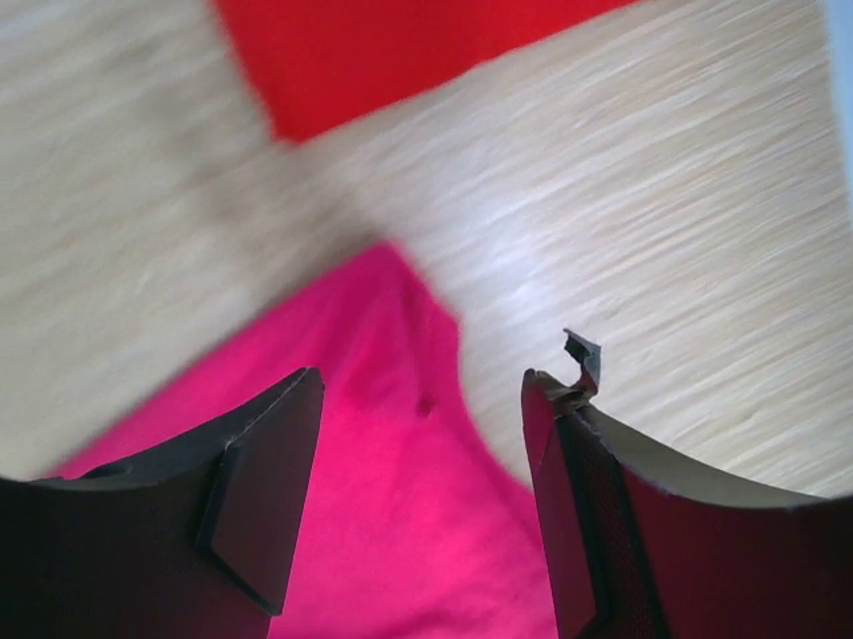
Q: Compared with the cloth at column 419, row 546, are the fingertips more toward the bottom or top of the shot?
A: top
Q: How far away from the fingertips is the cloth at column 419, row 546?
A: 17.6 cm
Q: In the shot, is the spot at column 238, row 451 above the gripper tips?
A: no
